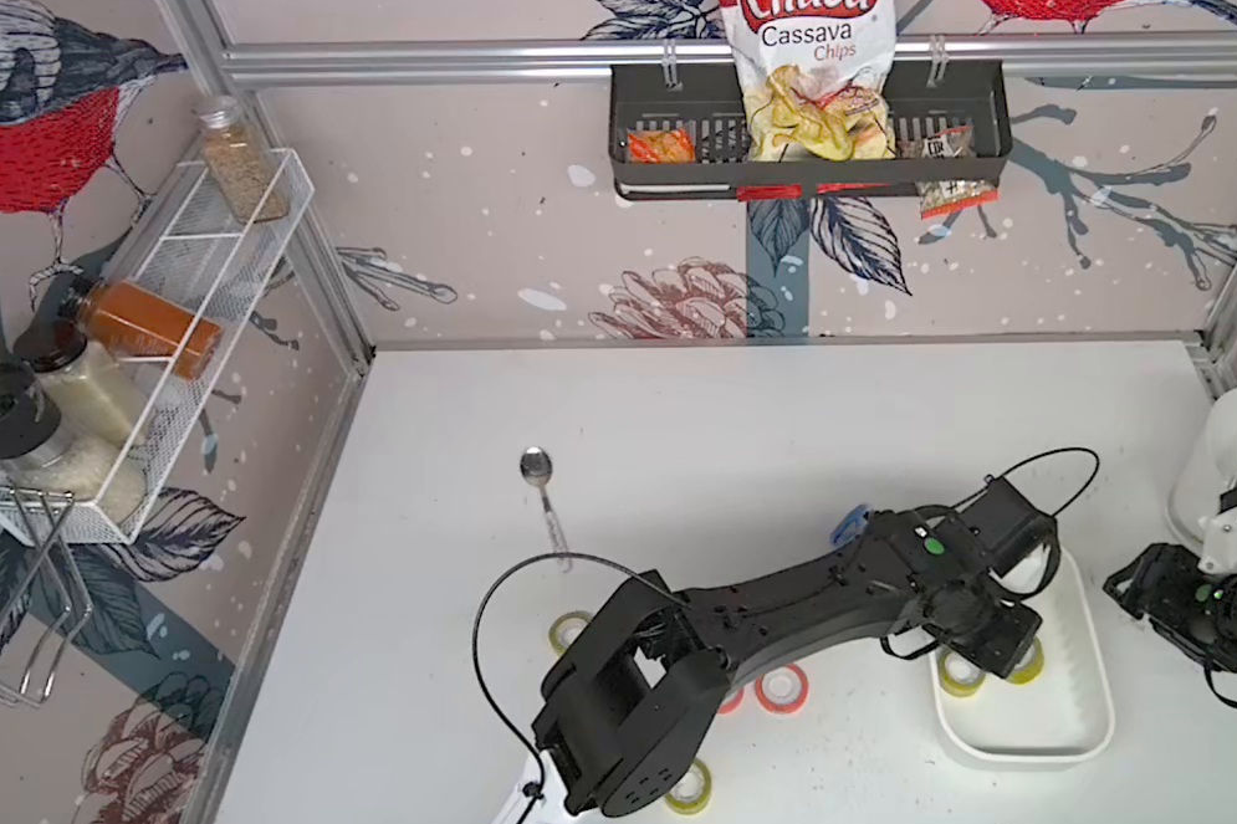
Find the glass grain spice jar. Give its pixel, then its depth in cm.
(252, 182), 86.7 cm
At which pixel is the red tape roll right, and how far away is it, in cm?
(787, 690), 91.0 cm
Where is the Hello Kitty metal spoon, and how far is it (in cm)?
(536, 462), 109.2 cm
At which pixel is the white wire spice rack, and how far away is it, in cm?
(164, 316), 74.2 cm
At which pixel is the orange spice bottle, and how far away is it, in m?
(137, 321), 0.728 m
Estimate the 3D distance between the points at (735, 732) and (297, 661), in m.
0.47
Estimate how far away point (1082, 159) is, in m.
1.10
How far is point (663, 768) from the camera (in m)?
0.53
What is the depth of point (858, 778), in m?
0.86
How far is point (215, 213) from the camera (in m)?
0.90
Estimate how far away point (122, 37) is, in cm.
82.9
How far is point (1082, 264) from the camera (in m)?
1.21
